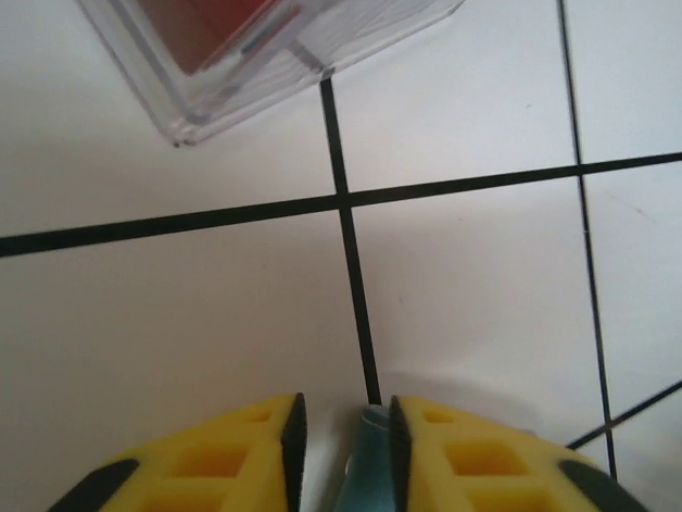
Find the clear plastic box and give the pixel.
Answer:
(268, 71)

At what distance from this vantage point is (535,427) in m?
0.148

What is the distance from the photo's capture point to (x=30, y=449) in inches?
3.32

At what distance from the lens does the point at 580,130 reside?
15.9 cm

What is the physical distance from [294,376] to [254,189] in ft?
0.157

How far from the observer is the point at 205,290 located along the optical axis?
10.0 cm

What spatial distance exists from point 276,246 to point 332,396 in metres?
0.043

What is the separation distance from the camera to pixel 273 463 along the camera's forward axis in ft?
0.208

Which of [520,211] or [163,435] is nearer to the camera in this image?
[163,435]

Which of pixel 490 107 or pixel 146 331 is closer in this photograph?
pixel 146 331

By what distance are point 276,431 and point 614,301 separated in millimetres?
153

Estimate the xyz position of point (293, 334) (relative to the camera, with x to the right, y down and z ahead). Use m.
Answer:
(-0.012, 0.020, 0.109)

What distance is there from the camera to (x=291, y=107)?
109 millimetres

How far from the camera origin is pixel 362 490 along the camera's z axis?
104mm

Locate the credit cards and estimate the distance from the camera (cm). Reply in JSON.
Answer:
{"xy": [229, 27], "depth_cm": 7.8}

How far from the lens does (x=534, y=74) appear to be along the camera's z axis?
5.84 inches

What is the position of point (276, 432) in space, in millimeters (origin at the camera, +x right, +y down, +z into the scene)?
(-11, 30, 73)

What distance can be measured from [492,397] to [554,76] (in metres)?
0.114

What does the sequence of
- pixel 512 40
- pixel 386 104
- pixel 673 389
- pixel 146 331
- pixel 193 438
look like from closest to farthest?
pixel 193 438
pixel 146 331
pixel 386 104
pixel 512 40
pixel 673 389

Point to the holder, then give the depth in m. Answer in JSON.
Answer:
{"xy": [370, 463], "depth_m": 0.106}
